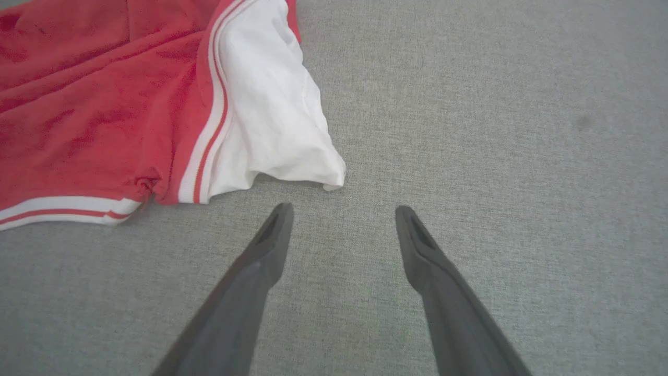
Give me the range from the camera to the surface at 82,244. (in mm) Around 155 mm.
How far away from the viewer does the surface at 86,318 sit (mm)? Roughly 144 mm.
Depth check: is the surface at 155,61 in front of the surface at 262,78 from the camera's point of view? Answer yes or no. no
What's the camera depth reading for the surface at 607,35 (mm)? Close to 218 mm.
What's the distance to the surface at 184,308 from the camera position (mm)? It's about 143 mm away.
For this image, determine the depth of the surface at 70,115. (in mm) 171 mm or so.
